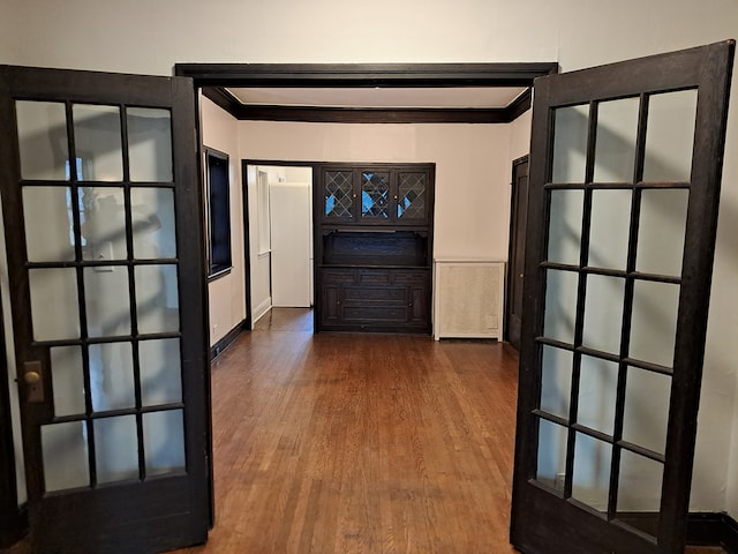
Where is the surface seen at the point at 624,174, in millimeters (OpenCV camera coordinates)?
(998, -399, 1901)

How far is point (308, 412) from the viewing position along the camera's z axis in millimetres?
3846

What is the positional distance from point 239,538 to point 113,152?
1880 millimetres

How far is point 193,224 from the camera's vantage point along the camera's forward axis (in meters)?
2.11

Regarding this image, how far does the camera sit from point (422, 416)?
3.81 metres

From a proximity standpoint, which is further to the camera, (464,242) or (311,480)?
(464,242)

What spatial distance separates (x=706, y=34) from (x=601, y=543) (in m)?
2.17

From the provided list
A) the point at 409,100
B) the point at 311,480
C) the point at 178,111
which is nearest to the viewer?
the point at 178,111

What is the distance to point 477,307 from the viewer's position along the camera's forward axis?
602cm

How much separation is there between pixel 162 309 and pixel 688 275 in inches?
82.8

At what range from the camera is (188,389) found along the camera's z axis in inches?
86.8

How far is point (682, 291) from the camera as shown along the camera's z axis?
67.2 inches

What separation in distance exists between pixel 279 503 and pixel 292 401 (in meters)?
1.43

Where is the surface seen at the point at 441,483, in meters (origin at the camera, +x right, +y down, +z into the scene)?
(0.43, 1.22, 2.88)

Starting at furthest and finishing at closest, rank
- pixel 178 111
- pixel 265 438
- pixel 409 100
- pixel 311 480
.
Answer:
pixel 409 100 > pixel 265 438 > pixel 311 480 > pixel 178 111

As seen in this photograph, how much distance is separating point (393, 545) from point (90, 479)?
1.43 m

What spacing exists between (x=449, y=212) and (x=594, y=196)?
13.8ft

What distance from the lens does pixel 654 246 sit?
190 centimetres

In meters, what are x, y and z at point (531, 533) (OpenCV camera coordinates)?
(0.74, 1.17, 2.22)

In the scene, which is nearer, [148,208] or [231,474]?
[148,208]

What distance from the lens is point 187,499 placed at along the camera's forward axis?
7.45 feet

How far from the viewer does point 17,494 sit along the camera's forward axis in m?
2.33
